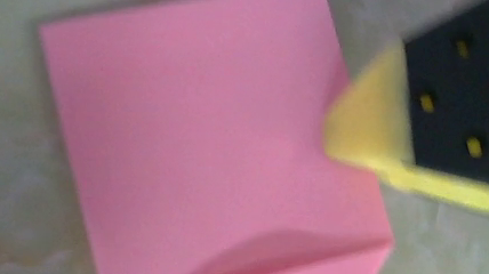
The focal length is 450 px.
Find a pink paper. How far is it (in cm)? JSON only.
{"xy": [227, 230], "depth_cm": 15.9}
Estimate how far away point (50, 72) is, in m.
0.159
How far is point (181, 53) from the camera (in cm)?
16.9
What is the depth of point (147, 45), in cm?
16.8
